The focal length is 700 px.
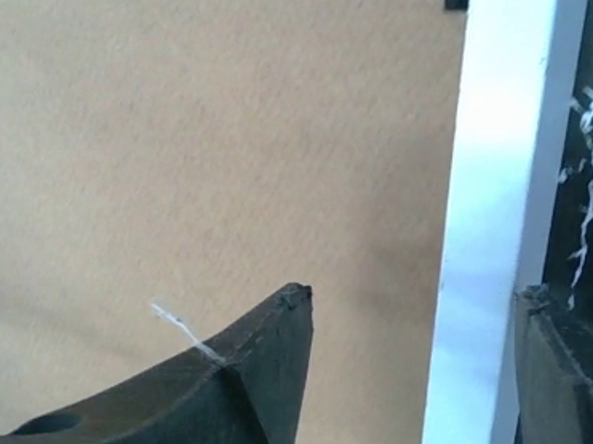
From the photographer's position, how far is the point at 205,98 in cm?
19.0

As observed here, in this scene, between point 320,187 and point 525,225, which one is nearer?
point 525,225

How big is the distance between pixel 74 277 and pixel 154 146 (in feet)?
0.215

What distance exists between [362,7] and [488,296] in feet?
0.235

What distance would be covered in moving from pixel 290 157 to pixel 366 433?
0.081 m

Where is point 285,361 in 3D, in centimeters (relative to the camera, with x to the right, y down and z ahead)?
(-0.1, 2.4, 12.4)

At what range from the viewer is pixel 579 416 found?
7.4 centimetres

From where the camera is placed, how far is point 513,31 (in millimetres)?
131

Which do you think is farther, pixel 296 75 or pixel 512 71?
pixel 296 75

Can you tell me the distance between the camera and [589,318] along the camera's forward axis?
16.4 centimetres

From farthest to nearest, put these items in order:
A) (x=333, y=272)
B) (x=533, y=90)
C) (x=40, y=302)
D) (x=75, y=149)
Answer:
(x=40, y=302) > (x=75, y=149) > (x=333, y=272) > (x=533, y=90)

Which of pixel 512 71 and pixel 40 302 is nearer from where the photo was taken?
pixel 512 71

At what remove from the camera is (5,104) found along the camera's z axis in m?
0.241

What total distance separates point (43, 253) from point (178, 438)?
0.190 meters

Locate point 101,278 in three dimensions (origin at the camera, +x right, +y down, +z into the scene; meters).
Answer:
(-0.060, 0.018, 0.240)

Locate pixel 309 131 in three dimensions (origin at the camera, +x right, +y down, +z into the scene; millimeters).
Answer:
(4, -22, 174)

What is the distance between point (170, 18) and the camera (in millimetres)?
189

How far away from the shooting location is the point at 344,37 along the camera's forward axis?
16.1 centimetres

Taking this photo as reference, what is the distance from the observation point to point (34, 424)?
0.084 m

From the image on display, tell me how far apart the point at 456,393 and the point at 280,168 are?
0.072m

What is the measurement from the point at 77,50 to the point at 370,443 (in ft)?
0.458

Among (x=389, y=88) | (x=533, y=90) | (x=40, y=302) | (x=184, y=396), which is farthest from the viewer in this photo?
(x=40, y=302)

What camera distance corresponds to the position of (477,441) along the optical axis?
0.545 ft
